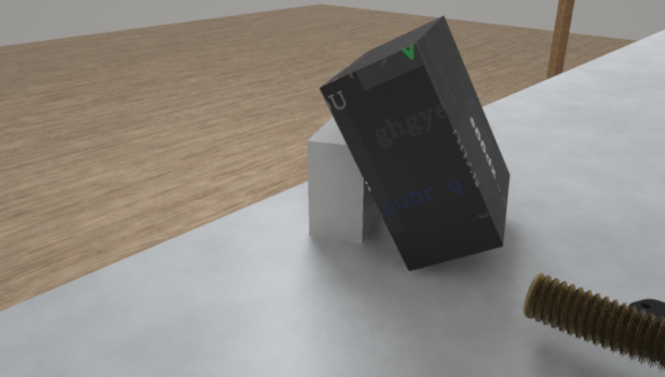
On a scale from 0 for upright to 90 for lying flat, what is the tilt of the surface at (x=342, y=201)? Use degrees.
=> 0
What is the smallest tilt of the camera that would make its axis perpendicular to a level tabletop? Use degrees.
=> 65
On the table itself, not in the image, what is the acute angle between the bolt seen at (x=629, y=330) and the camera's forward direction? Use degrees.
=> 50
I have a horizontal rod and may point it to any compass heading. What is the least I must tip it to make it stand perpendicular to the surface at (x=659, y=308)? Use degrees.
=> 90
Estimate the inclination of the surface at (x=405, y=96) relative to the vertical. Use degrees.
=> 0
